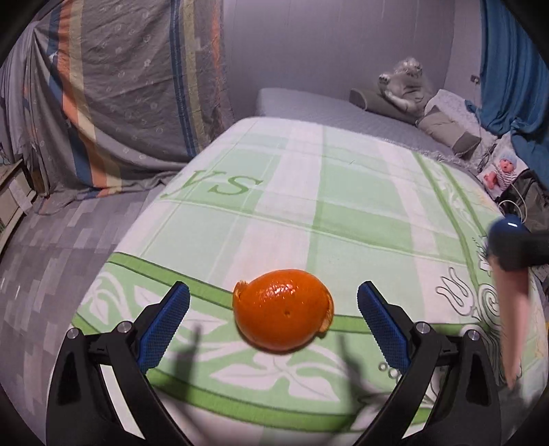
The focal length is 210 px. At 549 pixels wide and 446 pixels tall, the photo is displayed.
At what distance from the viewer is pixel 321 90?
58.26 inches

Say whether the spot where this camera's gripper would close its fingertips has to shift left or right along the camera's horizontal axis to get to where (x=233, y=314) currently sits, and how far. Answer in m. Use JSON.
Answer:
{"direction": "left", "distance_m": 0.030}

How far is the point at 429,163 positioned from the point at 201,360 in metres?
0.54

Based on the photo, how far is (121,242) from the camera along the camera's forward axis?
0.19m

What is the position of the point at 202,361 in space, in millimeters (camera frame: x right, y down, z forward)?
(-49, 93, 113)

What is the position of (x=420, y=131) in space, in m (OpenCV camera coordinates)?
(1.135, -0.709, 1.238)

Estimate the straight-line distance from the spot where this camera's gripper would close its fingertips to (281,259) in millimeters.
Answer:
53

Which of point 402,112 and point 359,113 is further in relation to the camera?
point 402,112

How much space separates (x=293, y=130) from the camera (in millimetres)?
411

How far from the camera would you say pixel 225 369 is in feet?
0.37

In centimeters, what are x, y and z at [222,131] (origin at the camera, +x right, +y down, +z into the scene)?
(-31.5, -55.4, 116.2)

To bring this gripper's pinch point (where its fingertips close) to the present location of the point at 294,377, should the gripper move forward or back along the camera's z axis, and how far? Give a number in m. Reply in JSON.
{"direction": "back", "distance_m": 0.019}

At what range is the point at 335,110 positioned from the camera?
110.8cm

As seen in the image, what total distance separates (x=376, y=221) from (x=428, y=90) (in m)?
2.08

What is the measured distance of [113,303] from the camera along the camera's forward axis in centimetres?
12.9

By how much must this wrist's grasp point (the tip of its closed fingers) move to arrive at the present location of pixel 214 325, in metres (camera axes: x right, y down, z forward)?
(-0.043, 0.039, 0.004)

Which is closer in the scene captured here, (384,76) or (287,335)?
(287,335)

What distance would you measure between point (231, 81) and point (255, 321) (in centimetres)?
173.5

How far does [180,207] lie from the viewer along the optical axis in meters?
0.22

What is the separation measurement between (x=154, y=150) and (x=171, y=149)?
11.4 cm

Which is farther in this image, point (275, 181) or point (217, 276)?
point (275, 181)

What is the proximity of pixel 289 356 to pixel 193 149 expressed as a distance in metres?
1.30

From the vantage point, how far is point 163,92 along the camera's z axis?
895 millimetres

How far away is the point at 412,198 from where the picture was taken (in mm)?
273

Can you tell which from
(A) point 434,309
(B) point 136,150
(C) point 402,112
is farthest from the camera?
(C) point 402,112

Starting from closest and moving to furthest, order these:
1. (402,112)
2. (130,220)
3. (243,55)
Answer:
(130,220), (243,55), (402,112)

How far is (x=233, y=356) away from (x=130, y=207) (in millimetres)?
1231
